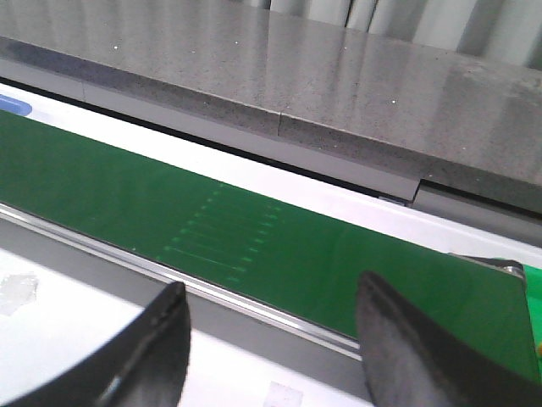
(1) Pick the farther one: point (35, 313) or point (461, 72).
Solution: Point (461, 72).
(2) Of the two, point (381, 202) and point (452, 50), which is closest to the camera?
Solution: Point (381, 202).
(3) Distance of point (201, 152) relative to point (381, 202)? A rough figure will do.
Solution: 0.26 m.
(4) Distance of point (201, 152) from the lens? A rough figure will do.
Solution: 0.60 m.
(5) Between point (452, 50) and point (35, 313), how far is it? A rough figure will do.
Solution: 0.86 m.
(6) In this picture, how far from the camera is point (436, 221)? A rough figure will do.
Solution: 0.53 m.
(7) In this picture, how far from the camera is point (257, 259)? A rough figure will do.
Solution: 0.37 m.
